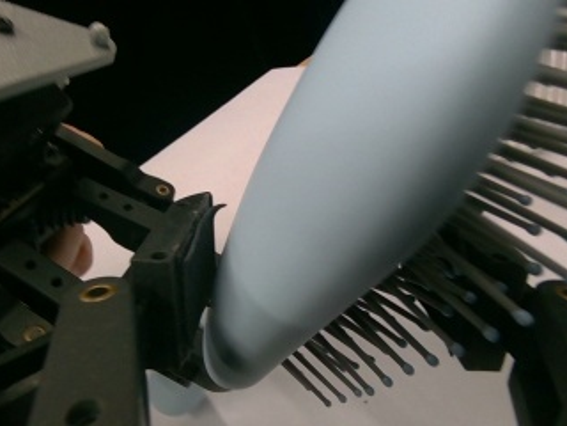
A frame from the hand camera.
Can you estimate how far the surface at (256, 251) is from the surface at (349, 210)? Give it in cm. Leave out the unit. 2.6
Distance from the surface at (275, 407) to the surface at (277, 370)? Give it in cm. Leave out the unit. 2.0
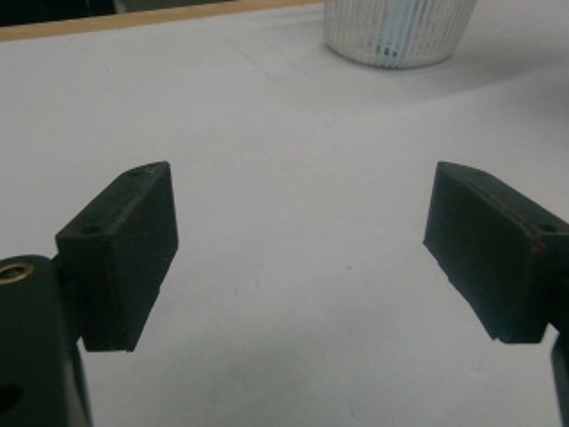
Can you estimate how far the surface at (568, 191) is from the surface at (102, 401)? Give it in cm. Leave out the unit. 26.0
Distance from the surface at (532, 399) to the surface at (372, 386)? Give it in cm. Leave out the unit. 5.8
